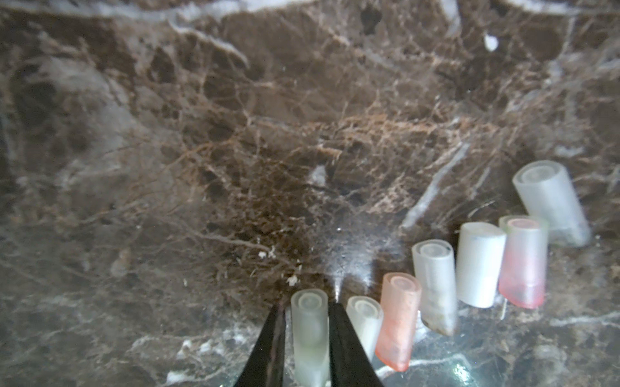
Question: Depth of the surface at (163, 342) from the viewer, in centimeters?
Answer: About 9.3 cm.

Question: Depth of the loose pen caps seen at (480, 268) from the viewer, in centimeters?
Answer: About 9.0 cm.

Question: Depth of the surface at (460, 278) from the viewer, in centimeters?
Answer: About 9.5 cm.

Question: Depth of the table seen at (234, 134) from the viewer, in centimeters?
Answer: About 8.0 cm.

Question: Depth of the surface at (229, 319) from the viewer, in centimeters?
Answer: About 9.5 cm.

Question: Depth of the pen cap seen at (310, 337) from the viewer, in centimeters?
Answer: About 8.8 cm.

